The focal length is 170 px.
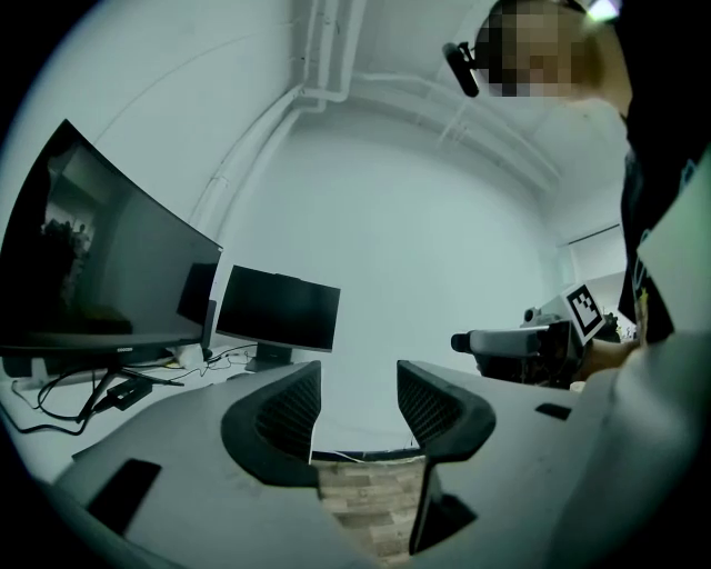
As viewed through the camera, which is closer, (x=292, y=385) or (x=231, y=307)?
(x=292, y=385)

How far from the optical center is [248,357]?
711 millimetres

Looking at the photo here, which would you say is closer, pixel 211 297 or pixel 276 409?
pixel 276 409

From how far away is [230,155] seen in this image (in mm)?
616

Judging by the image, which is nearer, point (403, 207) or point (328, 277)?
point (328, 277)

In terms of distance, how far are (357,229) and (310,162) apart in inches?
30.04

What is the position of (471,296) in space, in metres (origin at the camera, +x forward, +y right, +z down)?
(1.274, 0.964, 0.110)

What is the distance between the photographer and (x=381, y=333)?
1070 millimetres

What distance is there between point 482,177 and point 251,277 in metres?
2.764

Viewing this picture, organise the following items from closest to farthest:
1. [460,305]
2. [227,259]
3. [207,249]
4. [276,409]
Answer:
[276,409] → [207,249] → [227,259] → [460,305]

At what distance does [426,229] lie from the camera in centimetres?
130.9

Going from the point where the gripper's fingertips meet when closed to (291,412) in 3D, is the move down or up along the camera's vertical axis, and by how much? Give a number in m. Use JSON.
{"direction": "down", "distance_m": 0.019}

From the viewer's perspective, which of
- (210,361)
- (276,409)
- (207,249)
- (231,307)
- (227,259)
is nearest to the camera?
(276,409)

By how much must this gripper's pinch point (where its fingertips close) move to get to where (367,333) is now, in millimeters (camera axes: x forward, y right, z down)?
(941, 47, 273)

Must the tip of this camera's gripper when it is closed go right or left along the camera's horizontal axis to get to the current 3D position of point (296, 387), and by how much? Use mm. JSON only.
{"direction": "left", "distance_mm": 43}

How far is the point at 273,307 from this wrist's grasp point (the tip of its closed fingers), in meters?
0.728

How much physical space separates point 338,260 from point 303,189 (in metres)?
0.641

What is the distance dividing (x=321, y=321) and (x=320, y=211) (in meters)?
0.801

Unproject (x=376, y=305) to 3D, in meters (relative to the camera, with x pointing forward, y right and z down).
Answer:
(1.099, 0.115, 0.144)

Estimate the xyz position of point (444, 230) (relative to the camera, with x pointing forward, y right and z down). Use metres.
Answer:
(1.353, 0.762, -0.467)

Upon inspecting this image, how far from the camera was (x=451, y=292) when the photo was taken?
4.068 feet

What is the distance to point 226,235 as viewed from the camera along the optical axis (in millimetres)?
743

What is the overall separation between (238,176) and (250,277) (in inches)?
26.22

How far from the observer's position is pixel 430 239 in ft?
4.256

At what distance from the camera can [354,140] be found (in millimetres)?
1399

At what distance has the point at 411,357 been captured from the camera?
1081 mm

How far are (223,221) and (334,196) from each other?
793 millimetres
